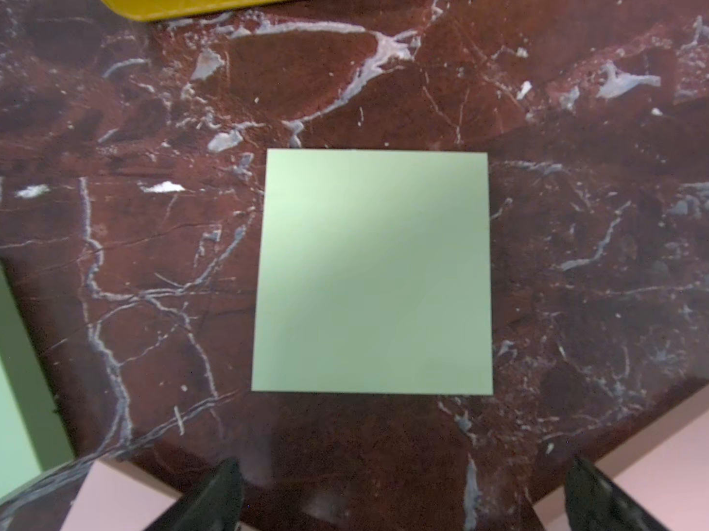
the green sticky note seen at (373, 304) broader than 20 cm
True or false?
False
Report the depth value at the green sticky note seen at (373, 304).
115 mm
